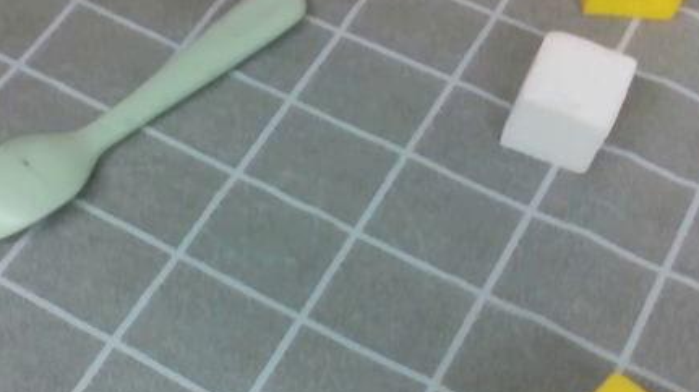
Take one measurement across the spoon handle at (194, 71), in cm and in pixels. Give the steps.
Physical size: about 1.5 cm
Edges: (181, 52), (205, 85)
Apparent size = sqrt((205 - 181)^2 + (85 - 52)^2) = 41 px
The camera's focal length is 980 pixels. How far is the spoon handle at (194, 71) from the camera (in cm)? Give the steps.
Depth = focal length * physical size / apparent size = 980 * 1.5 / 41 = 35.9 cm
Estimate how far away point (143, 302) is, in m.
0.32
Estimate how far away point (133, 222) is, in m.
0.34
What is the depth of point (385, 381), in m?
0.31
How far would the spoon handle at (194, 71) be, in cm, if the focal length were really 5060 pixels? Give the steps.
Depth = focal length * physical size / apparent size = 5060 * 1.5 / 41 = 185.1 cm
